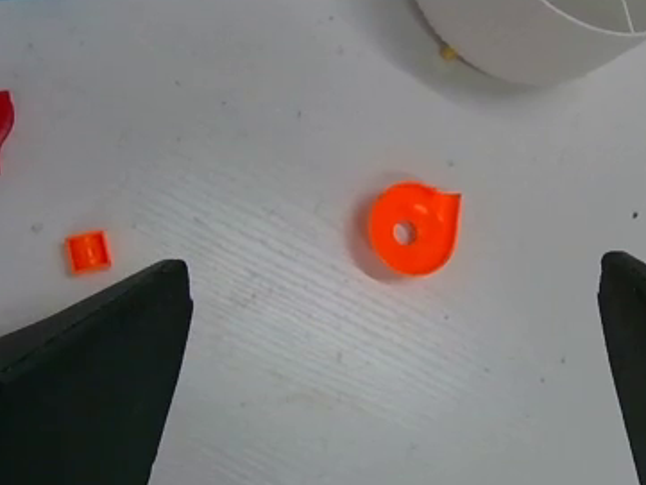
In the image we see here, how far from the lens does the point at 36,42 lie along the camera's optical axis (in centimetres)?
32.8

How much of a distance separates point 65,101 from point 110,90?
0.020m

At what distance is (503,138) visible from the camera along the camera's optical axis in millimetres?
395

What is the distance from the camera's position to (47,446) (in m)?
0.100

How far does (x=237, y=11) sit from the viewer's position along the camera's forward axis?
0.359 metres

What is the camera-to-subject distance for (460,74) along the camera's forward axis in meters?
0.393

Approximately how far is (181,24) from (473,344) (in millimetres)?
219

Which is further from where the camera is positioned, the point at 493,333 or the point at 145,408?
the point at 493,333

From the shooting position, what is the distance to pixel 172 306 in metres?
0.145

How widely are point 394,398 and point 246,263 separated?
9.7 centimetres

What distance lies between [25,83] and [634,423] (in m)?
0.293

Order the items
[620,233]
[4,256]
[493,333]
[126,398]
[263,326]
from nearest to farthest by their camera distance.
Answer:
[126,398] → [4,256] → [263,326] → [493,333] → [620,233]

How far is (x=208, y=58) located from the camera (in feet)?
1.151

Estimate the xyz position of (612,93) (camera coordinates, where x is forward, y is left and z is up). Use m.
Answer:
(0.426, -0.185, 0.094)

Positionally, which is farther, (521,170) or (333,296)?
(521,170)

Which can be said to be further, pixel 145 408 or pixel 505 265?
pixel 505 265

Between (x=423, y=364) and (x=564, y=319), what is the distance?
3.59 inches

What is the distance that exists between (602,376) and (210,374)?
21.6cm

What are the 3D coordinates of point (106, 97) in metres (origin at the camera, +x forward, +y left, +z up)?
(0.334, 0.098, 0.067)

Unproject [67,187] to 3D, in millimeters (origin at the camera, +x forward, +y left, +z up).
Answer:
(323, 110, 25)

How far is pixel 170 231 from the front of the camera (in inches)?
13.10

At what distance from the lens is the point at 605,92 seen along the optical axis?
1.391 feet

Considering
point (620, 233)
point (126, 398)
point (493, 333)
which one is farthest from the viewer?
point (620, 233)
